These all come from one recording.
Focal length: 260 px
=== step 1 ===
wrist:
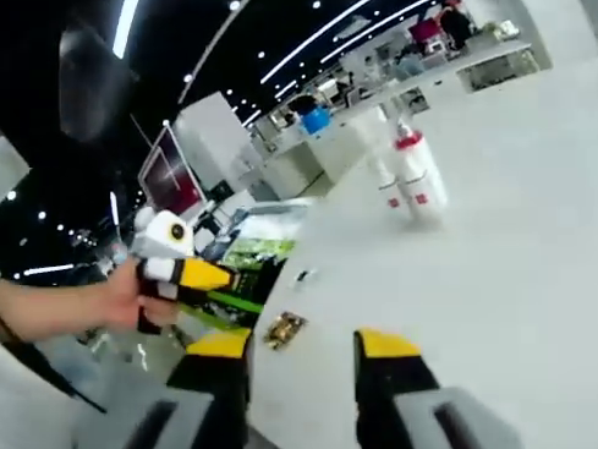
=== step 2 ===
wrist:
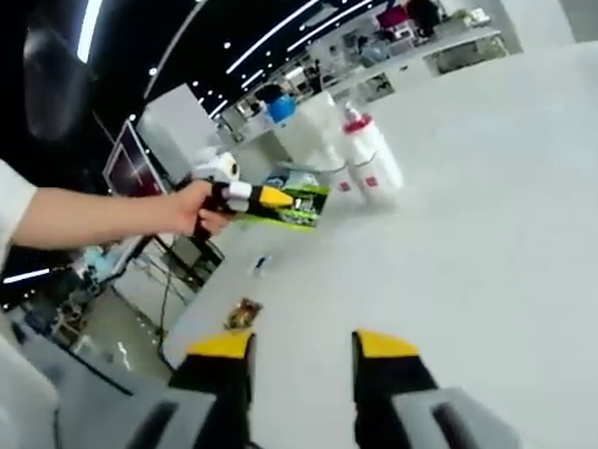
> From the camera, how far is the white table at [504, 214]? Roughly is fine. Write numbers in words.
Twenty-one centimetres
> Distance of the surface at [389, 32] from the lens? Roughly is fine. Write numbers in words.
Three hundred forty-one centimetres
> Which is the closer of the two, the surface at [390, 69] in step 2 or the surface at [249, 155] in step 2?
The surface at [390, 69] in step 2
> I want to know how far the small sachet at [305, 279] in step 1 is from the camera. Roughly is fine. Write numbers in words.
Forty-four centimetres
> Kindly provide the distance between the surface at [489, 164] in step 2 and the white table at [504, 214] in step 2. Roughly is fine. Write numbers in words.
Eleven centimetres
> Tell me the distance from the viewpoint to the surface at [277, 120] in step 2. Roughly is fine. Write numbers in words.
Three hundred three centimetres
